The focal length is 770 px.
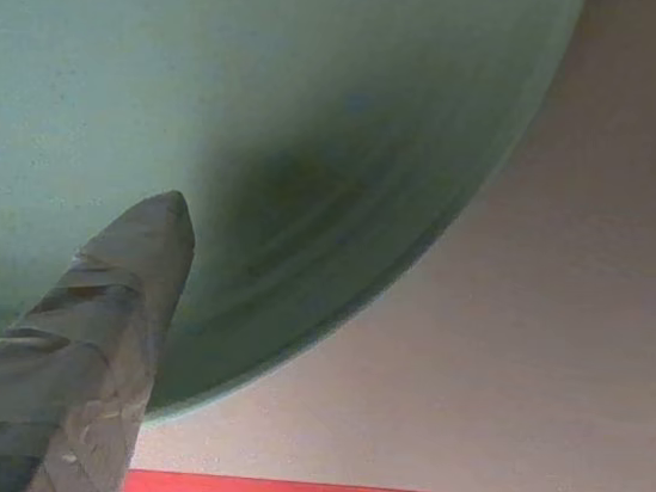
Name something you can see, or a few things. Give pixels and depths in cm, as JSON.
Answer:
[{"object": "dish", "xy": [102, 50], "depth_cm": 14.6}]

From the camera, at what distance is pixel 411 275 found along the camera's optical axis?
136mm

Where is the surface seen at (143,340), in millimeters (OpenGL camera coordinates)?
(-23, -12, -103)

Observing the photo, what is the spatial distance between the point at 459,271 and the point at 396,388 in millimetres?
24

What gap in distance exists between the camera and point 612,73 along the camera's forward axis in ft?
0.43

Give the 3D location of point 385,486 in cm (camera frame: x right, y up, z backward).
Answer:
(1.1, -4.3, -13.6)

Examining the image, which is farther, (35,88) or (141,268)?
(35,88)

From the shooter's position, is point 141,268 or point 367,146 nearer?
point 141,268

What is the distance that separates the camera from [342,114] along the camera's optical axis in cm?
13.8

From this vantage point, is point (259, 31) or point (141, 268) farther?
point (259, 31)

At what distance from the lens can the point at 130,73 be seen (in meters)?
0.15

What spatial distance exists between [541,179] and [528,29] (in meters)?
0.03

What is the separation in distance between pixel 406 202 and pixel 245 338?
35 mm

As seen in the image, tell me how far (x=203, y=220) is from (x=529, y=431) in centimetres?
7.0

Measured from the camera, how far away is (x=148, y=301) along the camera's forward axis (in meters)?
0.10

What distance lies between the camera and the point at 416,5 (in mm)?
133

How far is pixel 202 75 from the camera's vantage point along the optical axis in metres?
0.14

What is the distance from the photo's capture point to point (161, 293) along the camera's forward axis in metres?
0.11
